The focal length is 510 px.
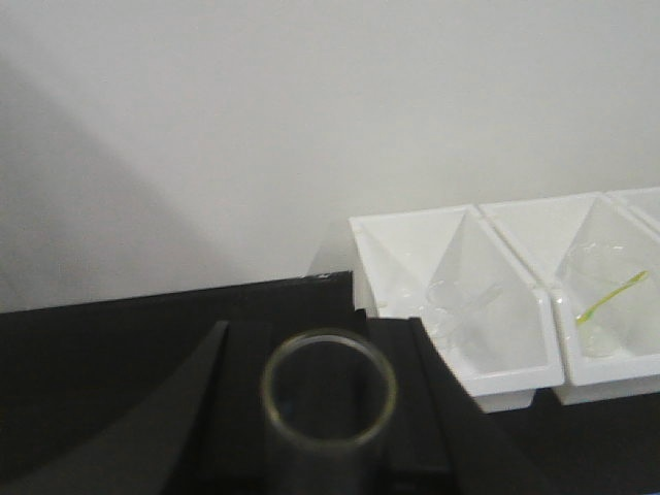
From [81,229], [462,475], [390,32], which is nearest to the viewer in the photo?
[462,475]

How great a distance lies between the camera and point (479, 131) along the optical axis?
2.115 ft

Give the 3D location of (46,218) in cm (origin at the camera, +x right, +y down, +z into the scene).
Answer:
(-33.3, -1.3, 63.0)

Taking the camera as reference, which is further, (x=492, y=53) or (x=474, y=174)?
(x=474, y=174)

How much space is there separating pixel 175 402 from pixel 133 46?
1.802 feet

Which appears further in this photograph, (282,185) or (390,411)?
(282,185)

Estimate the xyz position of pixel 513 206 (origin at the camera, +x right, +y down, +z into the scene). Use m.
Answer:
(0.242, -0.027, 0.636)

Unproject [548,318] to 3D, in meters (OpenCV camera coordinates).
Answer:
(0.208, 0.081, 0.465)

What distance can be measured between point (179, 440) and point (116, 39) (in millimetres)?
564

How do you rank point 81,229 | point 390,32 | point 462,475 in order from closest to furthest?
1. point 462,475
2. point 390,32
3. point 81,229

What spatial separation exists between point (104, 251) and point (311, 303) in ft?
0.91

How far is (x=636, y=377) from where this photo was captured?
489 mm

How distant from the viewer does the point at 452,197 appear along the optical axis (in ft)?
2.25

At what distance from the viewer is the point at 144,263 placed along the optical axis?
67.6 centimetres

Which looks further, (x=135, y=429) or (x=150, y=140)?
(x=150, y=140)

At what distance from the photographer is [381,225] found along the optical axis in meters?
0.62

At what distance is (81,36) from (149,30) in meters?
0.07

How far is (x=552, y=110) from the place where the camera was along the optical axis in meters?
0.64

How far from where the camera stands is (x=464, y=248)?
1.951ft

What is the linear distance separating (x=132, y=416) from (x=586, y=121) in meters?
0.71

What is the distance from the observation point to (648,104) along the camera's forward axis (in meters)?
0.66

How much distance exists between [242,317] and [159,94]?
29.1 centimetres

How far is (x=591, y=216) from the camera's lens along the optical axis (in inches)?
24.34
